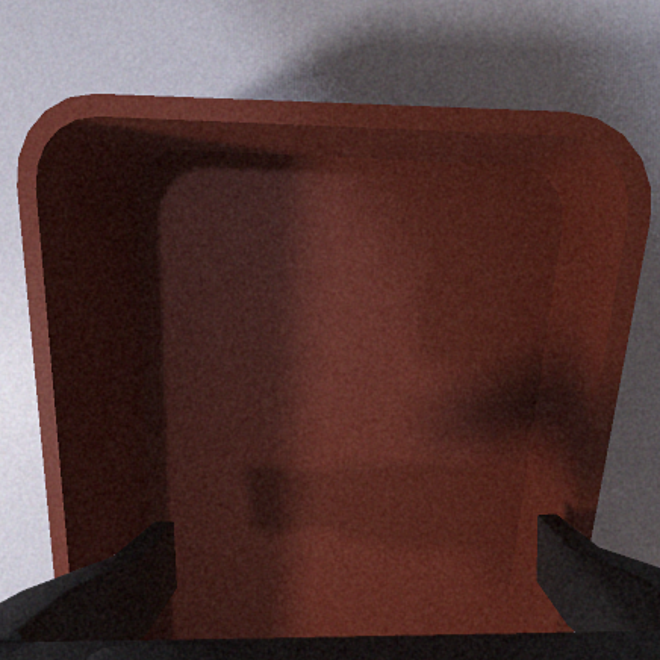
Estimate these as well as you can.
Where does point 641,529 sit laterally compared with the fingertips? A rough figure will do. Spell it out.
right by ten centimetres

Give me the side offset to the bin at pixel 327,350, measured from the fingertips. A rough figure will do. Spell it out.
left by one centimetre

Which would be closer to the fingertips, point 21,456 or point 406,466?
point 406,466

